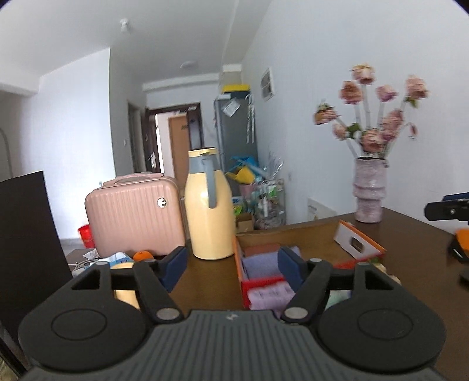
The estimated length of the yellow thermos jug is 30.5 cm.
The width across the yellow thermos jug works out to 12.9 cm.
In this image, the depth of the orange-rimmed cardboard box is roughly 58.6 cm.
Relative to the camera, the pink suitcase sits at a depth of 58.5 cm.
